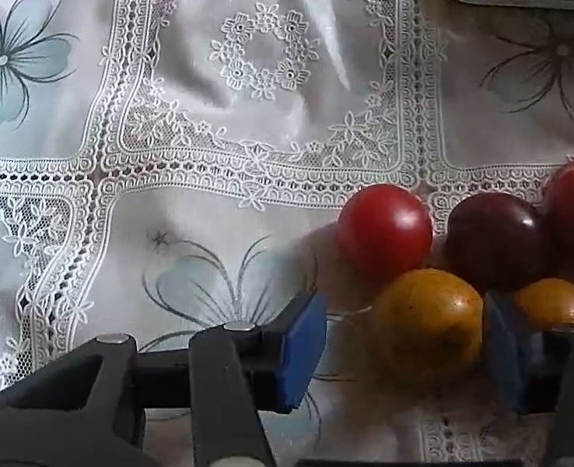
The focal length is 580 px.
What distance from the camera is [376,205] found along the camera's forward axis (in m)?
0.19

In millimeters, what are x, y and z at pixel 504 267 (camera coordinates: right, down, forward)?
(72, 12, 185)

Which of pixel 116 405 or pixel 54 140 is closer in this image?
pixel 116 405

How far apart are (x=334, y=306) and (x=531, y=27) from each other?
15.0cm

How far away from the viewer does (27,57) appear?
0.835 ft

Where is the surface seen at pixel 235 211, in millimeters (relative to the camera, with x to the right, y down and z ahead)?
(-19, -8, 213)

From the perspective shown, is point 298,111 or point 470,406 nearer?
point 470,406

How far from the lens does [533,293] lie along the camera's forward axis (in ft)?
0.55

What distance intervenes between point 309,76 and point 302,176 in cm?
4.8

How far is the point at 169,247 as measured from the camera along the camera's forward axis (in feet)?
0.67

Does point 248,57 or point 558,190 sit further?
point 248,57

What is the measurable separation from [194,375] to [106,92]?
7.32 inches

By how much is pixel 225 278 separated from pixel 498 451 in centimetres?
10.6

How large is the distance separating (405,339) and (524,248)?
52mm

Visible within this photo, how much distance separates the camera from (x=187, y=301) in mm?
191

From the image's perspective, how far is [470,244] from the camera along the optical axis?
0.623ft

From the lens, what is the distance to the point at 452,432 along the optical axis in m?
0.17

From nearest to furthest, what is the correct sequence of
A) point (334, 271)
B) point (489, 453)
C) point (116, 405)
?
point (116, 405) → point (489, 453) → point (334, 271)

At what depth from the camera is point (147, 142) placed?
8.91 inches

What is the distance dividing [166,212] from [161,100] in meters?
0.06

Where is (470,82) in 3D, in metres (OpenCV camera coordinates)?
(0.077, -0.064, 0.233)

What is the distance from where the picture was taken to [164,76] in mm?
246

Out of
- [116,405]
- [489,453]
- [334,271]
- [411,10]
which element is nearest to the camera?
[116,405]
